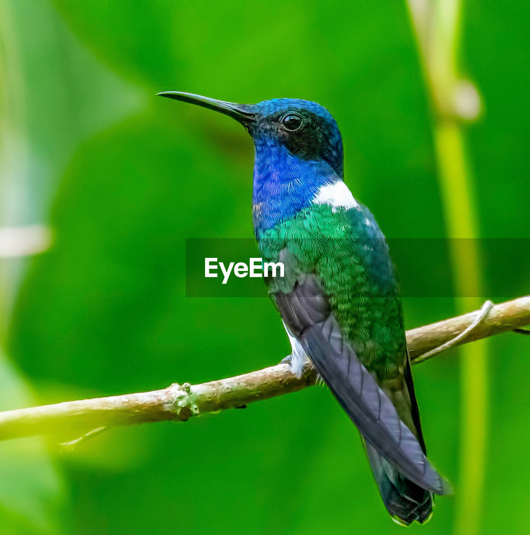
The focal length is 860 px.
distance from the hummingbird near (335, 290) to the spot at (59, 116) is roughly 7.7 centimetres
The distance from the camera to the spot at (132, 23) is 19.3 centimetres.
The estimated depth of the hummingbird near (335, 290) from the camera is 17.3 centimetres.
The photo places the spot at (27, 321) at a depth of 19.4 centimetres.
The camera is separated from the spot at (239, 129) by 19.8 centimetres.
The 3D distance between the spot at (132, 23) and the spot at (239, 129) comes to 3.3 centimetres.
The spot at (59, 116) has a depth from the camera of 19.8 centimetres.
